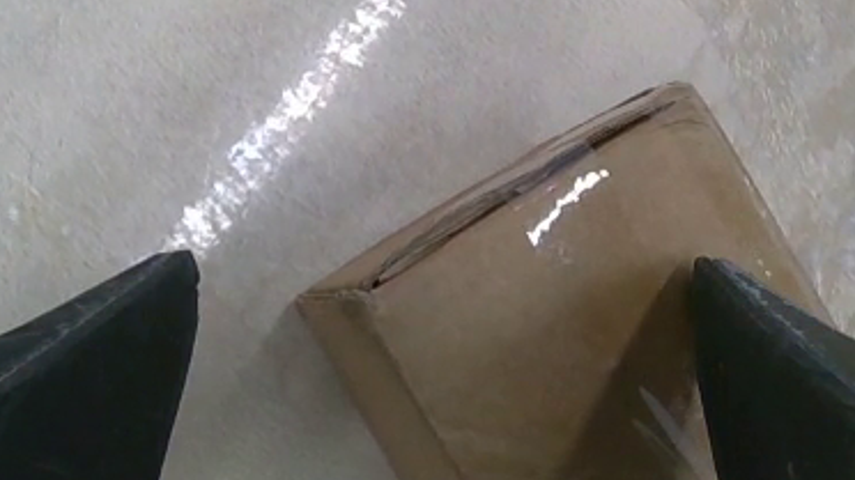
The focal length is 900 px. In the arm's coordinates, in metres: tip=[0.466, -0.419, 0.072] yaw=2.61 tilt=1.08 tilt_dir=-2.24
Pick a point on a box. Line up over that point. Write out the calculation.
Box: pixel (511, 347)
Spot straight below the gripper: (438, 279)
Error right in the picture ~ 0.007 m
Error up in the picture ~ -0.011 m
Picture right, in the arm's axes = (cos(yaw), sin(yaw)) = (cos(2.61), sin(2.61)) = (-0.862, 0.507)
Picture up, in the arm's axes = (-sin(yaw), cos(yaw)) = (-0.507, -0.862)
Move = error right * picture right + error up * picture up = 0.007 * (-0.862, 0.507) + (-0.011) * (-0.507, -0.862) = (0.000, 0.013) m
Goal = tip + move = (0.466, -0.419) + (0.000, 0.013) = (0.466, -0.406) m
Length of the move = sqrt(0.000**2 + 0.013**2) = 0.013 m
Lined up before the move (within 0.02 m)? 0.013 < 0.02, so yes
